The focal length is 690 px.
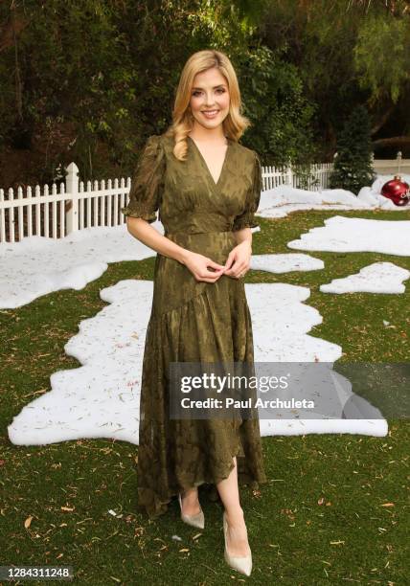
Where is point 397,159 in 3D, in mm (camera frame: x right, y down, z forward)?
(5730, -3987, 20641)

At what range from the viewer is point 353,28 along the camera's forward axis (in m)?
16.0

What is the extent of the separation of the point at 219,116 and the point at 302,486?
189cm

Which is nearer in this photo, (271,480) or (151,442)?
(151,442)

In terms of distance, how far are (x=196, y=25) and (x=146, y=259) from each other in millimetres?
3976

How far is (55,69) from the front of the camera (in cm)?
1069

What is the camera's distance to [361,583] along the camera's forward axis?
276cm

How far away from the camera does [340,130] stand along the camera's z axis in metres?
20.4

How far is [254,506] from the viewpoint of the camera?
10.8 feet

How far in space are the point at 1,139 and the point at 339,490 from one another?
9.44m

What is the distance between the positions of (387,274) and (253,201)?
17.5 ft

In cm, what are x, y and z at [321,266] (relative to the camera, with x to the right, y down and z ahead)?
(140, -32, 834)

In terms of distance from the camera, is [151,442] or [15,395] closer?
[151,442]

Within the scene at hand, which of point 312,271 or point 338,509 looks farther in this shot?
point 312,271

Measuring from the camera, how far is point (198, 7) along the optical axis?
384 inches

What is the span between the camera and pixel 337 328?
5906 mm

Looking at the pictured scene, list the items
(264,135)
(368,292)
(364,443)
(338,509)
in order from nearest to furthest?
(338,509) < (364,443) < (368,292) < (264,135)

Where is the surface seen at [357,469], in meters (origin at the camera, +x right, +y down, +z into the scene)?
(0.81, 0.94, 3.67)

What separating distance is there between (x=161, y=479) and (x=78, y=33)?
853cm

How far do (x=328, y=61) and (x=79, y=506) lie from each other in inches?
639

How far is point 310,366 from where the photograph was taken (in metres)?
5.00

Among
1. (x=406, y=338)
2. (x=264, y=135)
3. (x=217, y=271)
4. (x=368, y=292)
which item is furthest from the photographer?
(x=264, y=135)

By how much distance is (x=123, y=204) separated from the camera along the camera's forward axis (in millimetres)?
11086
